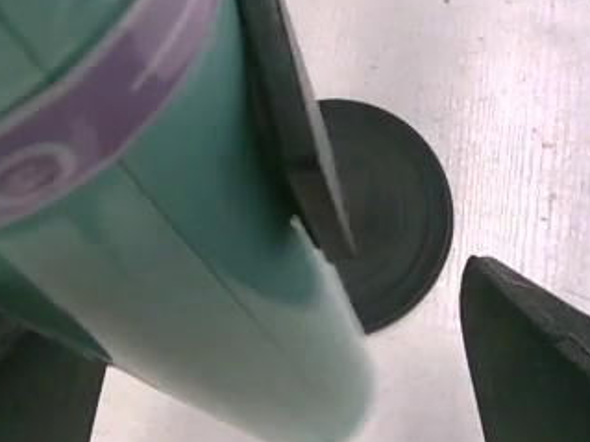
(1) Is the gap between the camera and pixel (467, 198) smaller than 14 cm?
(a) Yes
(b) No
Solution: (b) No
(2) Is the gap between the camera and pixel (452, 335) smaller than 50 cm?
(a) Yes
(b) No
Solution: (a) Yes
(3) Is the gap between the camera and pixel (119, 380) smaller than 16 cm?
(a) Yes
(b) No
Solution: (b) No
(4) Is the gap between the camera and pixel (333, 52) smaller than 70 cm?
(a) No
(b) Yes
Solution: (b) Yes
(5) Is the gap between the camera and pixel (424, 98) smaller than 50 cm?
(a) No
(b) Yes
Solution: (b) Yes
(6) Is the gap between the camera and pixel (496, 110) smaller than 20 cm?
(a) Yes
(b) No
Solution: (b) No
